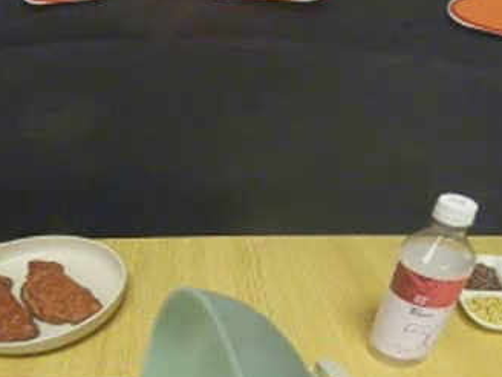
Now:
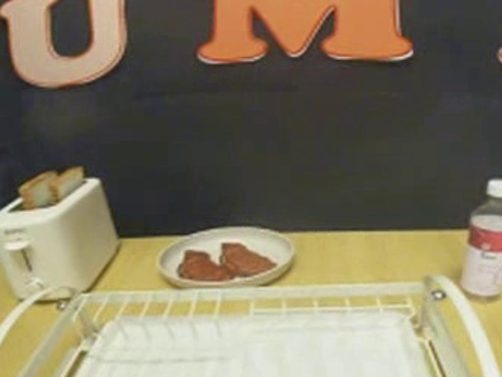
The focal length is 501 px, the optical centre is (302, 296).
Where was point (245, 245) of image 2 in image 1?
[61, 266]
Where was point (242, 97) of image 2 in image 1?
[78, 48]
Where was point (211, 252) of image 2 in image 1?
[14, 277]
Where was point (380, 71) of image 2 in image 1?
[278, 15]
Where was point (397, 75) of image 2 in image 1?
[302, 23]
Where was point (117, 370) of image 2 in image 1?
out of view
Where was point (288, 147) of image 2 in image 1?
[137, 119]
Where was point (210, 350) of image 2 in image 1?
out of view
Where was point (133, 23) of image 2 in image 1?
out of view
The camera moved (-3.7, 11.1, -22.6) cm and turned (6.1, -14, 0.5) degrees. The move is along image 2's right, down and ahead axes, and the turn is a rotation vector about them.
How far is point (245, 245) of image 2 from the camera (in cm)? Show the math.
In image 1: (61, 266)
Lens distortion: too large to triangulate
Depth ≈ 77.4 cm
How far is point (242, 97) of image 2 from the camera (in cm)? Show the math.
In image 1: (78, 48)
Lens distortion: too large to triangulate
Depth ≈ 78.6 cm
